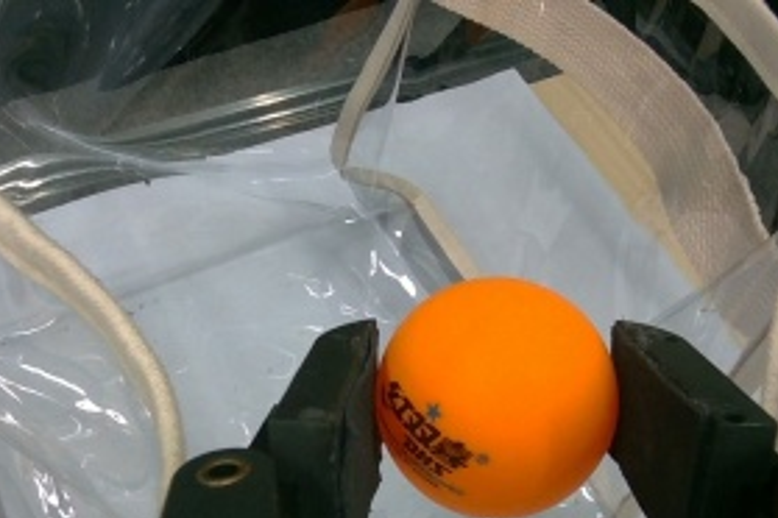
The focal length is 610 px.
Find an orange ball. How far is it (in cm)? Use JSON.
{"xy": [497, 388], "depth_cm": 7.3}
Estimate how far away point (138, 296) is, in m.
0.298
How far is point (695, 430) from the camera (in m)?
0.070
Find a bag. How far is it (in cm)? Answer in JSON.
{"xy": [107, 327], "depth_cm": 9.6}
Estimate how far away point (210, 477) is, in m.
0.066
